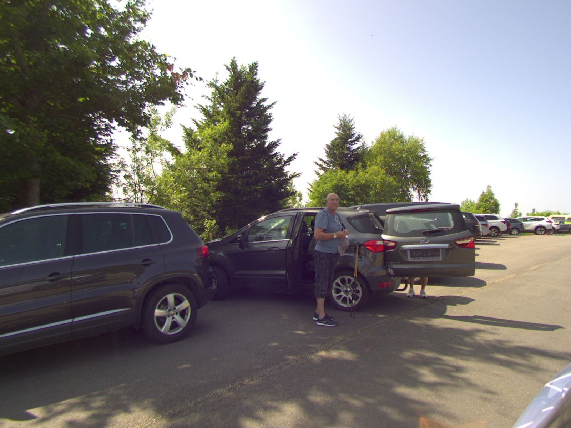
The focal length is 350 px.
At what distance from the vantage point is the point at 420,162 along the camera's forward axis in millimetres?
29697

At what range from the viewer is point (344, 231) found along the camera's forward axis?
190 inches

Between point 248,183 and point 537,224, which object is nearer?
point 248,183

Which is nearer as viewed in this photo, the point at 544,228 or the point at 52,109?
the point at 52,109

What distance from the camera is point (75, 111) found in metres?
6.44

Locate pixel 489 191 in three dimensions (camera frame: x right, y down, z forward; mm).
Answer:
(23328, -2498, 41458)

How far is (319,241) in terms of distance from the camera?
16.2ft

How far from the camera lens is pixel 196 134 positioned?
12.3 meters

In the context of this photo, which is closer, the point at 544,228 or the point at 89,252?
the point at 89,252

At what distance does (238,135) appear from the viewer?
14.4 metres

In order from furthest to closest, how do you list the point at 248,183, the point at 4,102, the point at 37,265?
the point at 248,183, the point at 4,102, the point at 37,265

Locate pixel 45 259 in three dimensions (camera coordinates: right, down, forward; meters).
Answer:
(-2.37, 0.43, 3.43)

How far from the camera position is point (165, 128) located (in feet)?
38.2

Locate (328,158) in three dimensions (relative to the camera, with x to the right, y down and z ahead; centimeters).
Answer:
(361, -455, 3011)

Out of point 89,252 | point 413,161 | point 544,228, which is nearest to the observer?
point 89,252

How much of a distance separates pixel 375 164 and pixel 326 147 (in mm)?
4197

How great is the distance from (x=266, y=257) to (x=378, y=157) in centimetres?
2234

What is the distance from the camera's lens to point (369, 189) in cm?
2467

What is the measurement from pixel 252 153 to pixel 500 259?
385 inches

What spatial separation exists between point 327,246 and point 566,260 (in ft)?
37.5

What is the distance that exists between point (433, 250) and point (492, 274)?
15.8ft

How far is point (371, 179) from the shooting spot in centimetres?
2593

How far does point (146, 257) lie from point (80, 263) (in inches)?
27.4
